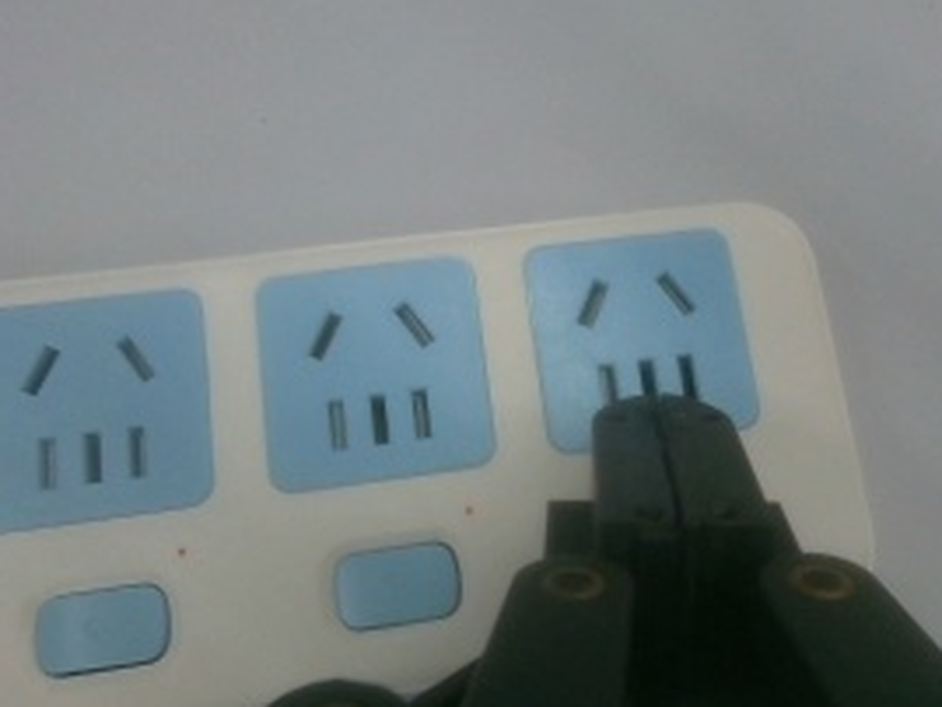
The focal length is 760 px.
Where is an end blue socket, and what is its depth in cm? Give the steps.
Pixel: (642, 341)
Edge pixels: (537, 353), (741, 319)
Size in the image = sqrt((741 - 537)**2 + (353 - 319)**2) = 207 px
Physical size ~ 3.4 cm
Depth = focal length * physical size / size in the image = 760 * 3.4 / 207 = 12.5 cm
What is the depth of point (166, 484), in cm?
11.2
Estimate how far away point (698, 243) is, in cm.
12.7
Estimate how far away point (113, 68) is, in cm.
15.5
